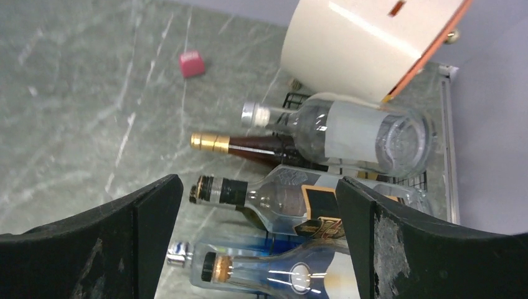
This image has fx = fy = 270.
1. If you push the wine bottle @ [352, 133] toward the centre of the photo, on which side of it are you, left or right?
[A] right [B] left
[A] right
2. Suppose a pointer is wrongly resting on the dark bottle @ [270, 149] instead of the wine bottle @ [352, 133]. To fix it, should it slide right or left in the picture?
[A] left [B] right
[B] right
